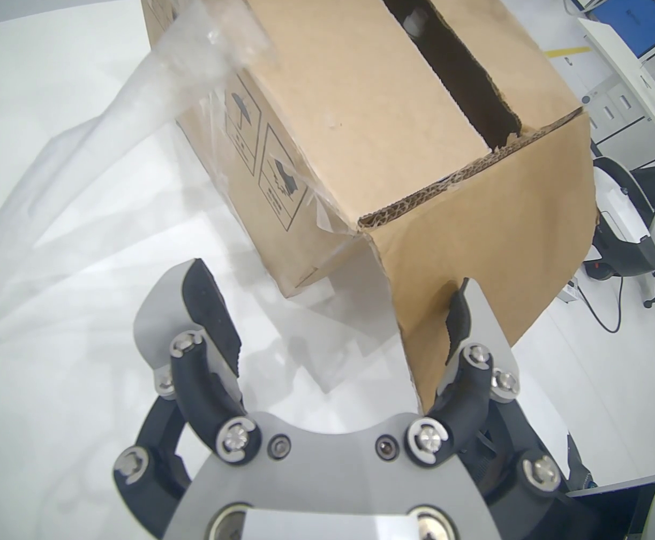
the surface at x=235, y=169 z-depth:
0.175m
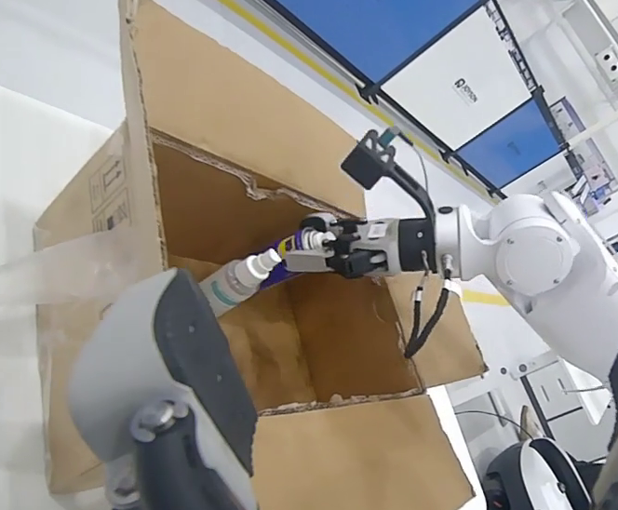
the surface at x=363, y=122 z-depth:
2.991m
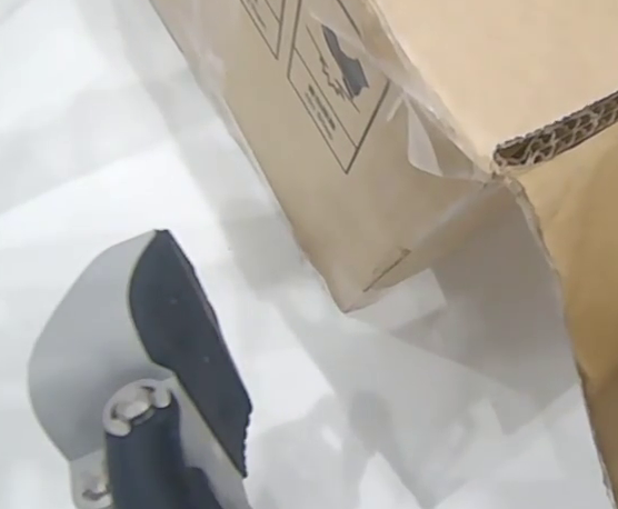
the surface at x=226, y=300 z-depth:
0.245m
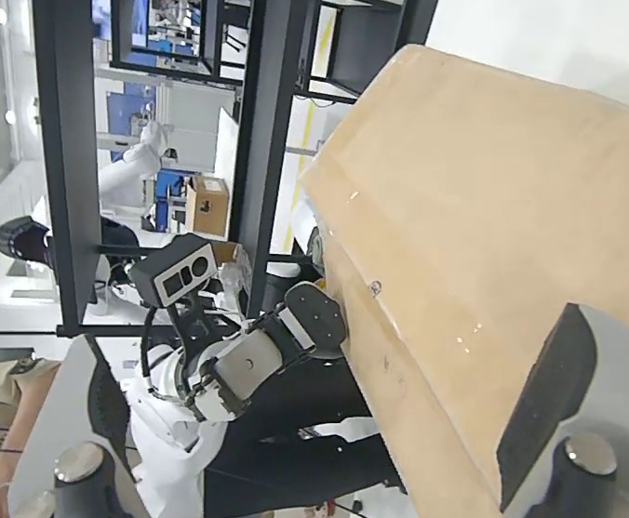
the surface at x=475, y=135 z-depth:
0.210m
